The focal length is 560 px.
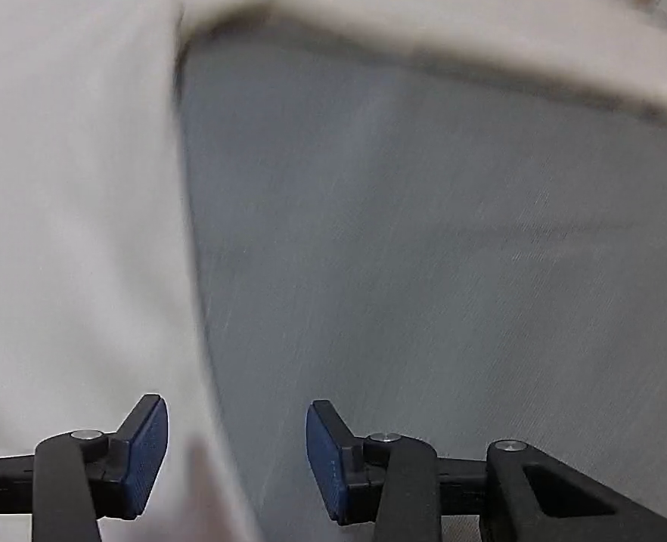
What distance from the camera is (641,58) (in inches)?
15.11

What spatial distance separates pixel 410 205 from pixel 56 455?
0.746ft

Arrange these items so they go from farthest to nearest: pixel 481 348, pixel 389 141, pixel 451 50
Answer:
1. pixel 451 50
2. pixel 389 141
3. pixel 481 348

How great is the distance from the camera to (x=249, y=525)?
8.03 inches

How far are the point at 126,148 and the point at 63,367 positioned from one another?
12.2cm

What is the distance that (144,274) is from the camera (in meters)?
0.247

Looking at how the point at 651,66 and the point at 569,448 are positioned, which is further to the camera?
the point at 651,66

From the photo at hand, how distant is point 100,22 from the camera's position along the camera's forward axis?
32.6cm

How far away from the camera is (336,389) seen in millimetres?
235

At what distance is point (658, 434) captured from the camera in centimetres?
24.4

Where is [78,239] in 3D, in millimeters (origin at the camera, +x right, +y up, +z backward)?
(-121, 16, -250)

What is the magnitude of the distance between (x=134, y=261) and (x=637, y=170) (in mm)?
304

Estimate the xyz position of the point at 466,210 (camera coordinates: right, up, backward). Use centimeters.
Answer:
(7.0, 3.1, -28.7)

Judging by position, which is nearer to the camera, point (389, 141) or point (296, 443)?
point (296, 443)

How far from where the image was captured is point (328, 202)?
278mm

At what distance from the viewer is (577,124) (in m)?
0.332

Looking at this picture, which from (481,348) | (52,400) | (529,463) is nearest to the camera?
(529,463)

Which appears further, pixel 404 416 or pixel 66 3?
pixel 66 3

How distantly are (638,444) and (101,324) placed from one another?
10.28 inches

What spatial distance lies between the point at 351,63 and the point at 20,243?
215mm

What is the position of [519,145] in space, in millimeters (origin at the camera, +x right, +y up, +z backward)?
(111, 73, -315)

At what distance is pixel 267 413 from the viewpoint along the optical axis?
8.90 inches
